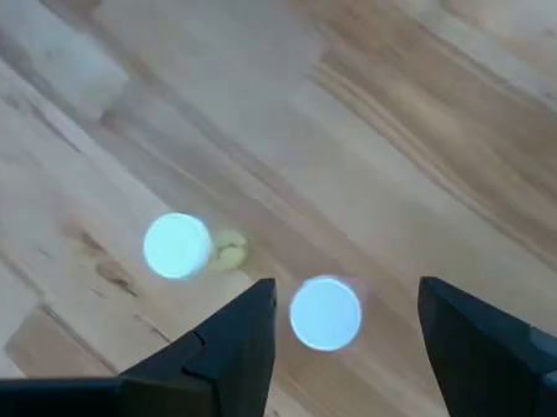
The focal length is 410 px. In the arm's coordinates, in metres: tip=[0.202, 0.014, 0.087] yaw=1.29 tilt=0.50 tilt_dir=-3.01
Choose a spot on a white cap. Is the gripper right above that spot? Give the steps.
White cap: pixel (176, 247)
Spot straight below the gripper: (379, 280)
Offset right in the picture ≈ -0.076 m
Offset up in the picture ≈ 0.015 m
Picture right, in the arm's axes = (cos(yaw), sin(yaw)) = (cos(1.29), sin(1.29)) = (0.277, 0.961)
Picture up, in the arm's axes = (-sin(yaw), cos(yaw)) = (-0.961, 0.277)
Move = offset right × picture right + offset up × picture up = -0.076 × (0.277, 0.961) + 0.015 × (-0.961, 0.277) = (-0.035, -0.069) m
Target = tip + move = (0.202, 0.014) + (-0.035, -0.069) = (0.167, -0.055) m
Length of the move = √((-0.035)² + (-0.069)²) = 0.077 m
Lined up (within 0.02 m)? 0.077 ≥ 0.02, so no
